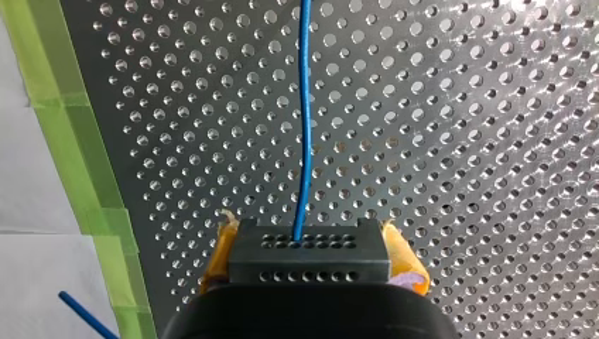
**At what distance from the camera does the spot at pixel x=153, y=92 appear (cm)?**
Approximately 33.3 centimetres.

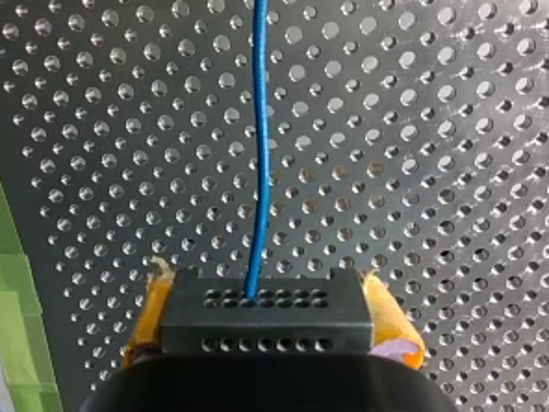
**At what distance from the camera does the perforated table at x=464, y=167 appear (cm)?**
Approximately 32.6 centimetres.

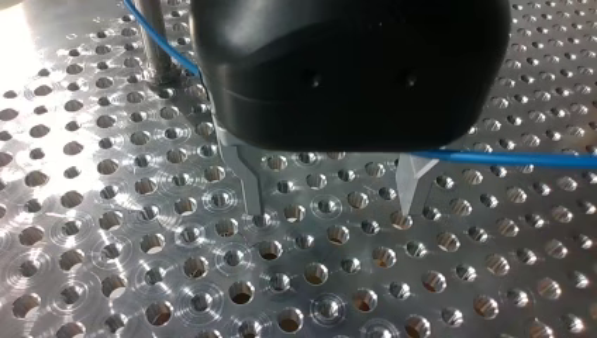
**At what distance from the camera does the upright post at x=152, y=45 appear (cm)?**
Approximately 20.5 centimetres.

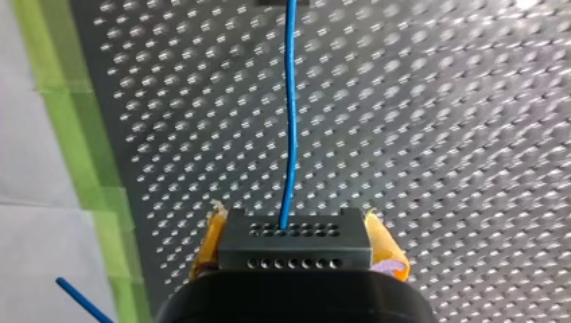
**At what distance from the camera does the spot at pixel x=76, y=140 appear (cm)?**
Approximately 37.6 centimetres.

